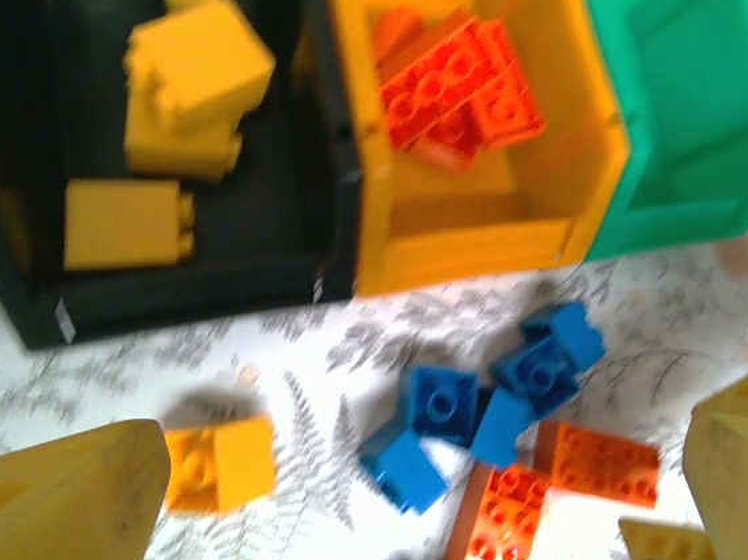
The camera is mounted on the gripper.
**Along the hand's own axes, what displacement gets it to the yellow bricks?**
Left by 80 millimetres, up by 51 millimetres and forward by 126 millimetres

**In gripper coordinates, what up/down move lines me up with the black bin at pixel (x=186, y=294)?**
Down by 27 millimetres

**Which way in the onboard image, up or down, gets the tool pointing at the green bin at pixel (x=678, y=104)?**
Up

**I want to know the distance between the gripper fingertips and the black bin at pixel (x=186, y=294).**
133 millimetres

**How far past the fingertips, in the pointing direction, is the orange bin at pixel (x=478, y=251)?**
143 millimetres

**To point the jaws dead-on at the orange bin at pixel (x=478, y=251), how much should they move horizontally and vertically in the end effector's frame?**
Right by 26 millimetres and down by 32 millimetres

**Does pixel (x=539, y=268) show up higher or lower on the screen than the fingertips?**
Higher

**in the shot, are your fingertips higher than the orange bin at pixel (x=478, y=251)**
No

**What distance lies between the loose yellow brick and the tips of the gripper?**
131 millimetres

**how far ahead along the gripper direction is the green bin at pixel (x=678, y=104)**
267 millimetres

